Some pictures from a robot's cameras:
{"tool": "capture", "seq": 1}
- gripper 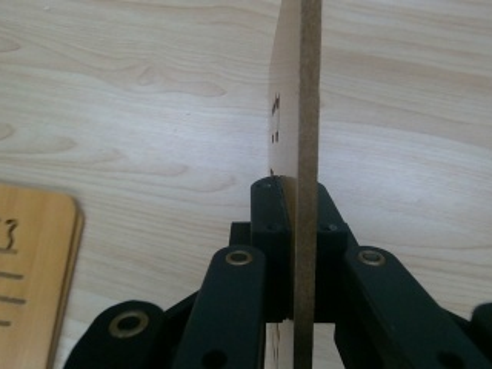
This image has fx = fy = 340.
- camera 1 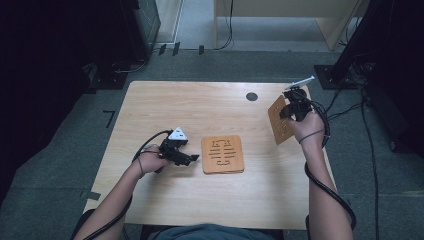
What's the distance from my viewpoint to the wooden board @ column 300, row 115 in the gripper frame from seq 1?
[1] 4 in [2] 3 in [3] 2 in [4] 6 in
[2] 3 in
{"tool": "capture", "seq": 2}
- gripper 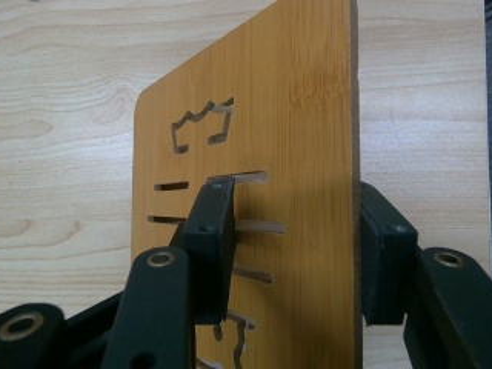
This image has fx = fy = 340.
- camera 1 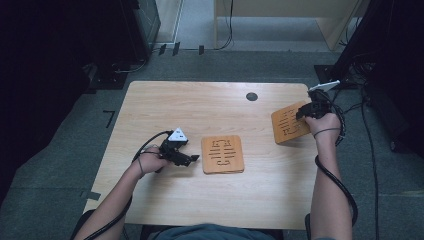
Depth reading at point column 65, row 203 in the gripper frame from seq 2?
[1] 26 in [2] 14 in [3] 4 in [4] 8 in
[4] 8 in
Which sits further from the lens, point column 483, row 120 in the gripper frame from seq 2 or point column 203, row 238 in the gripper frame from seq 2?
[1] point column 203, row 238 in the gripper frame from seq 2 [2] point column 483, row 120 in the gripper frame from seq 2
[2] point column 483, row 120 in the gripper frame from seq 2
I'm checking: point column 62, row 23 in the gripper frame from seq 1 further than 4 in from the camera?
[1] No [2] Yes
[2] Yes
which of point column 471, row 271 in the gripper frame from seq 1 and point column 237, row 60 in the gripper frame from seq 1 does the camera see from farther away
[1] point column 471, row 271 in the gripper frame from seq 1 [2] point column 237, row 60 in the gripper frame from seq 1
[2] point column 237, row 60 in the gripper frame from seq 1
